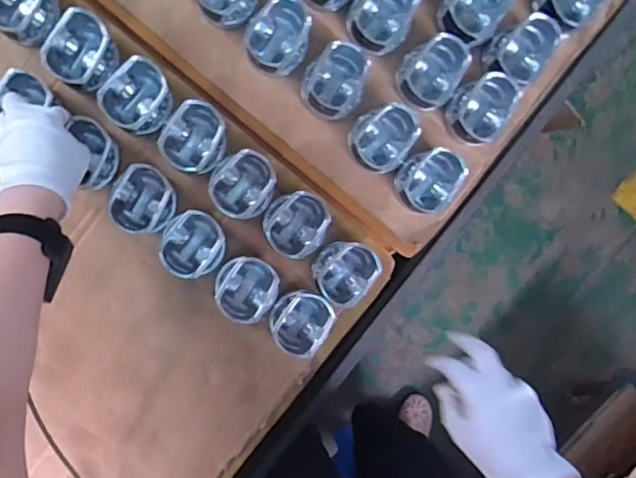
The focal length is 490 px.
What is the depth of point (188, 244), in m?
0.558
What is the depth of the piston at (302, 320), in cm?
59.9
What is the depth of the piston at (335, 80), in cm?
58.2
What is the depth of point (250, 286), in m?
0.570
